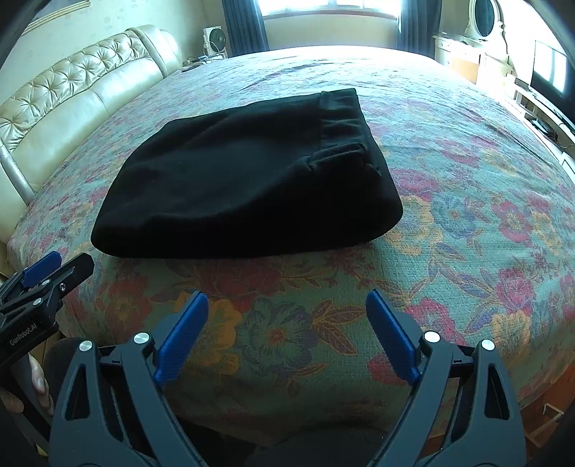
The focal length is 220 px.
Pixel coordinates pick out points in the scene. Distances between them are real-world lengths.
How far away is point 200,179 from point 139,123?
580mm

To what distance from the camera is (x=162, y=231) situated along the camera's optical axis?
0.164m

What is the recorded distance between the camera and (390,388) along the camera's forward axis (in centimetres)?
10.0

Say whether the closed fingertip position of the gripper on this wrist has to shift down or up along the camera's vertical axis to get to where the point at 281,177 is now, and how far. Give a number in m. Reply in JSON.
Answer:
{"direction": "up", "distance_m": 0.076}

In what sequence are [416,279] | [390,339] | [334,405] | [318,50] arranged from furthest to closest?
[318,50], [416,279], [334,405], [390,339]

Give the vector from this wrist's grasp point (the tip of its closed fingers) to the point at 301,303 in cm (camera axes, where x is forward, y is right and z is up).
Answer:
(1.4, 0.9, -0.9)

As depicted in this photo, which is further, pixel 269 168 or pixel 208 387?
pixel 269 168

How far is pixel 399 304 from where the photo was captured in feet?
0.430

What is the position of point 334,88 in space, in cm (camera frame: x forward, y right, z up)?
(39.0, 10.3, 31.5)

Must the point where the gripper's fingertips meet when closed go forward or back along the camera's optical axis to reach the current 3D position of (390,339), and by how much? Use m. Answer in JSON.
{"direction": "back", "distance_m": 0.049}

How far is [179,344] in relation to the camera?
0.253 ft

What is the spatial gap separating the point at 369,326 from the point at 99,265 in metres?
0.295

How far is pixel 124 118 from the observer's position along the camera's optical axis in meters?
0.671

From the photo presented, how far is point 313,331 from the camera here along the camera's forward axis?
12.9cm

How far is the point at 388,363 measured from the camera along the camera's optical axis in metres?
0.109

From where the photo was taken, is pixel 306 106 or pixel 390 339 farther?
pixel 306 106

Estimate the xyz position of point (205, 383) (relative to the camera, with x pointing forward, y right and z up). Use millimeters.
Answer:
(119, -56, -102)

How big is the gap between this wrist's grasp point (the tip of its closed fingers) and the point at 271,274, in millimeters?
36

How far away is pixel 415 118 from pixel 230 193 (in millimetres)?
319

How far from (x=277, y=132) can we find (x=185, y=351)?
0.672 ft

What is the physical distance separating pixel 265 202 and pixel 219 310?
0.085m

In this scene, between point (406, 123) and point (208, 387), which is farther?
point (406, 123)

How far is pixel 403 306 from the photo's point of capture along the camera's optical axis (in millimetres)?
129

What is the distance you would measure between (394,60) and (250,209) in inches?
40.62

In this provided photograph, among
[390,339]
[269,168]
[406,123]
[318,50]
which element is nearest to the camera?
[390,339]

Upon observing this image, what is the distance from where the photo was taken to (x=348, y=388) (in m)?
0.106

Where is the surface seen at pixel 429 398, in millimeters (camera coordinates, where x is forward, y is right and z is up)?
(40, 41, -47)
